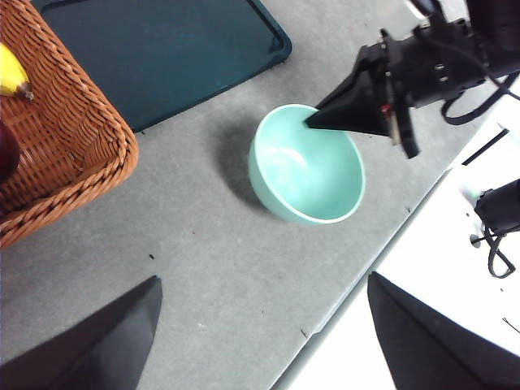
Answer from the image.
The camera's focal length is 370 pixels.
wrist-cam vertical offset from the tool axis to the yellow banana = up: 0.051 meters
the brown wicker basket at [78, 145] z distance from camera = 0.308 meters
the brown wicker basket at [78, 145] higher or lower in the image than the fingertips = higher
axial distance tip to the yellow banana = 0.189 meters
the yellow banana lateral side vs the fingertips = left
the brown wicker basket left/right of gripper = left
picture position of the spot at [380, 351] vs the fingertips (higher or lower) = lower
